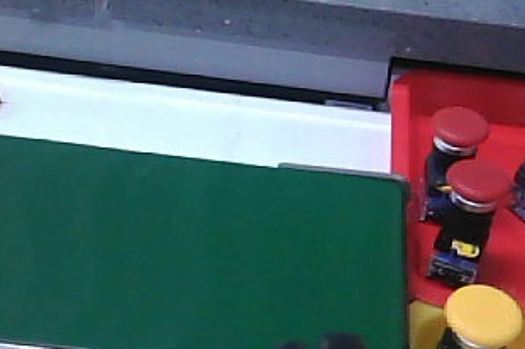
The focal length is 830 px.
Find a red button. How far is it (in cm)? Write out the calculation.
Position in the image: (459, 127)
Edge pixels: (432, 127), (488, 127)
Span in pixels = 488 - 432 = 56 px
Actual span ≈ 3.6 cm
Distance from the camera = focal length × actual span / span in pixels = 830 × 3.6 / 56 = 53.4 cm
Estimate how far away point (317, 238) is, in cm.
45.2
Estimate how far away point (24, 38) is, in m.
0.667
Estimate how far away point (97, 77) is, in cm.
68.3
